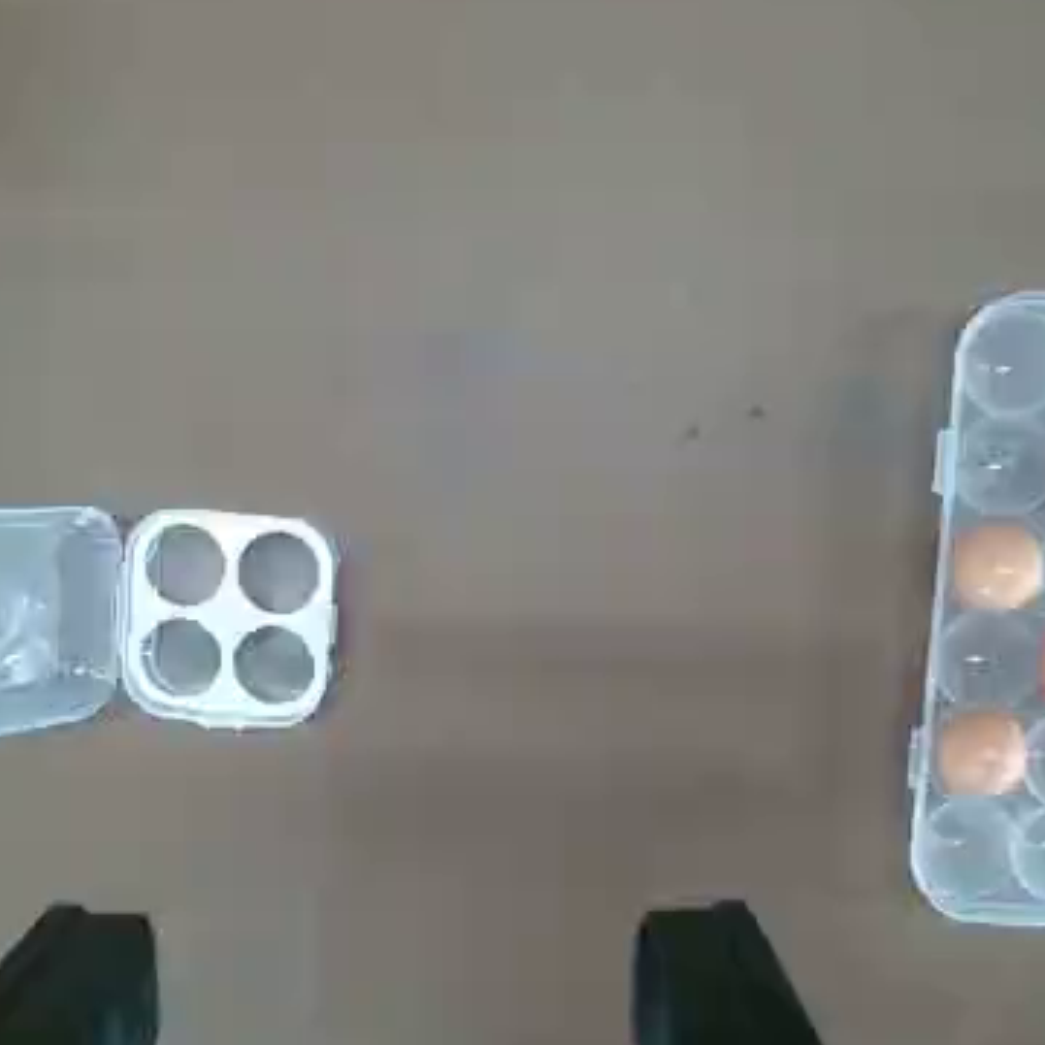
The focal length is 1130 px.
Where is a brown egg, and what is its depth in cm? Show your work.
Pixel: (979, 743)
Endpoints: (938, 753), (1026, 753)
Size in pixels = 1026 - 938 = 88 px
True size ~ 3.9 cm
Depth = focal length * true size / size in pixels = 1130 * 3.9 / 88 = 50.1 cm
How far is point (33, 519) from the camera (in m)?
0.524
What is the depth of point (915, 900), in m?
0.588
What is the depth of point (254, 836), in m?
0.597
